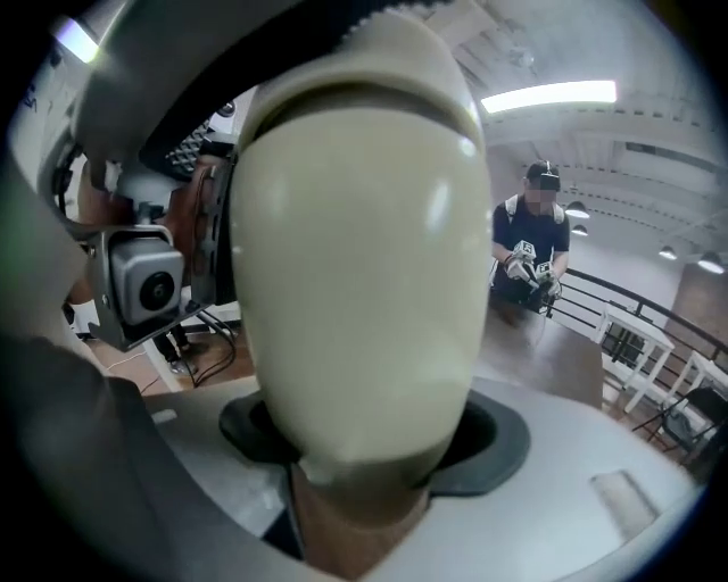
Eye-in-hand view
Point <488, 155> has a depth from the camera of 201.8 centimetres.
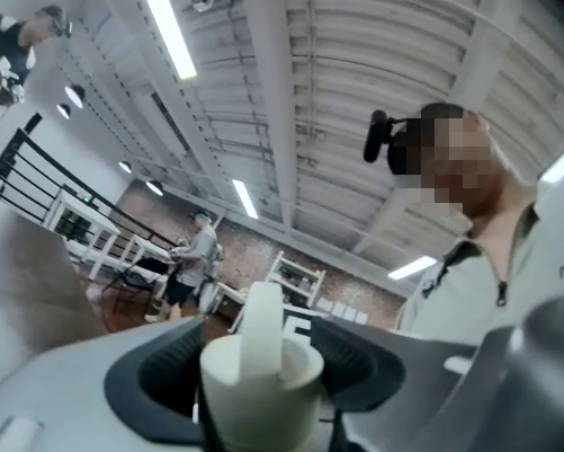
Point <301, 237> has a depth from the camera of 386.3 centimetres.
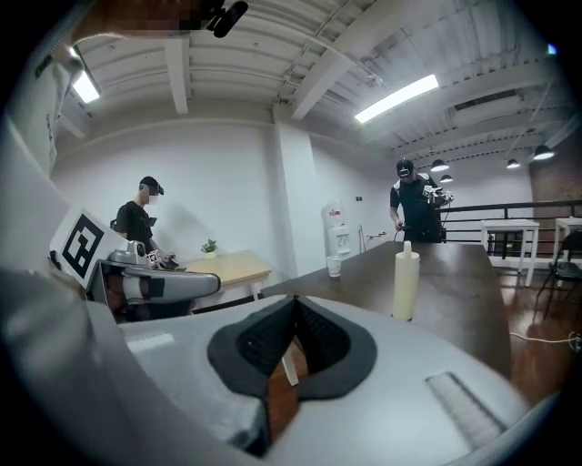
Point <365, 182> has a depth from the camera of 265.2 centimetres.
